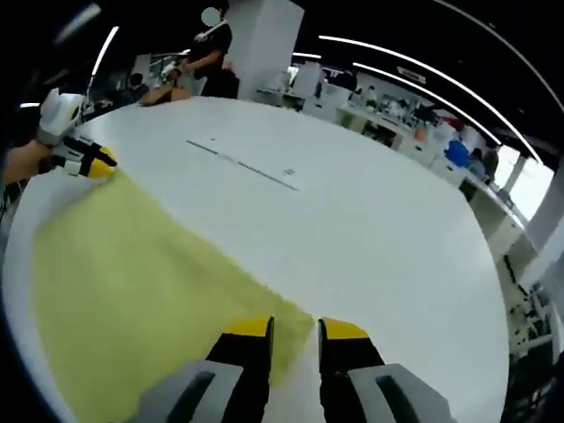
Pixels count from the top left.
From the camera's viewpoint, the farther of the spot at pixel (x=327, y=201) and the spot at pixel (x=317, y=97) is the spot at pixel (x=317, y=97).
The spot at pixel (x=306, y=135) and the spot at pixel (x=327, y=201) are 329 millimetres apart.
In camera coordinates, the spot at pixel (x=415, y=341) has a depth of 115 millimetres.
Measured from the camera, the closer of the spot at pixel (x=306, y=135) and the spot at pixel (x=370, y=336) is the spot at pixel (x=370, y=336).
